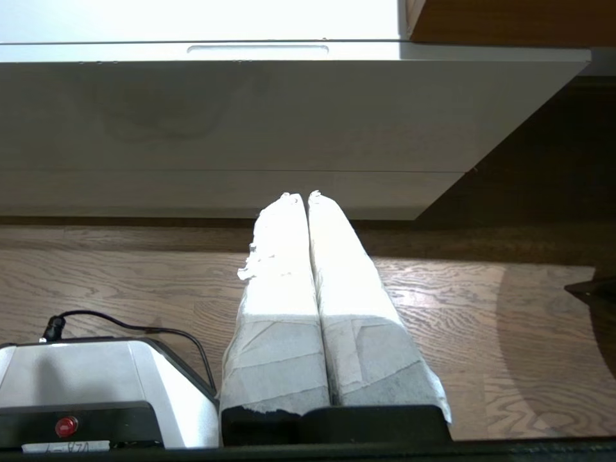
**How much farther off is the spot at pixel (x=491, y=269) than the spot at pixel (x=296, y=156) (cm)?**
38.2 cm

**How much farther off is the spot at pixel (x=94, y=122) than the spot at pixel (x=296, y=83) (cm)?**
5.9 cm

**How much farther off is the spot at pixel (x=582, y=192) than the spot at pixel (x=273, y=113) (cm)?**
56.1 cm

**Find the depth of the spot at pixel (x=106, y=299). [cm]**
85.6 cm

